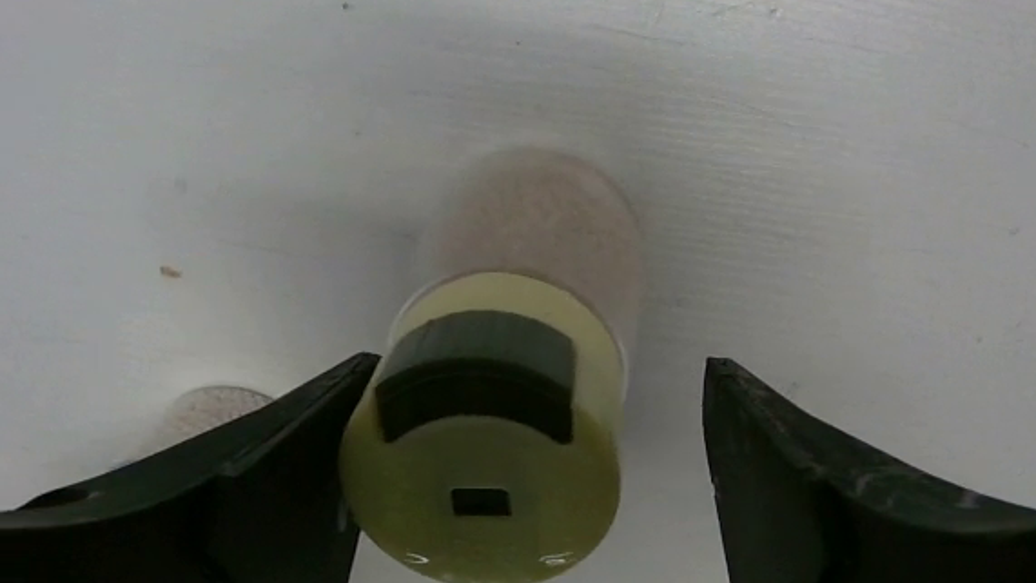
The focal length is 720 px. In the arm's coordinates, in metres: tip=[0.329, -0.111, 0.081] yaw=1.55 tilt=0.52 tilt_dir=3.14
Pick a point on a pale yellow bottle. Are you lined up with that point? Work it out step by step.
Pale yellow bottle: pixel (481, 474)
Going straight down, the gripper lands at: (541, 372)
Error right in the picture ≈ -0.008 m
Error up in the picture ≈ 0.002 m
Picture right, in the arm's axes = (cos(yaw), sin(yaw)) = (cos(1.55), sin(1.55)) = (0.021, 1.000)
Picture up, in the arm's axes = (-sin(yaw), cos(yaw)) = (-1.000, 0.021)
Move = error right × picture right + error up × picture up = -0.008 × (0.021, 1.000) + 0.002 × (-1.000, 0.021) = (-0.002, -0.008) m
Goal = tip + move = (0.329, -0.111) + (-0.002, -0.008) = (0.327, -0.119) m
Distance to move = √((-0.002)² + (-0.008)²) = 0.008 m
Lined up (within 0.02 m)? 0.008 < 0.02, so yes
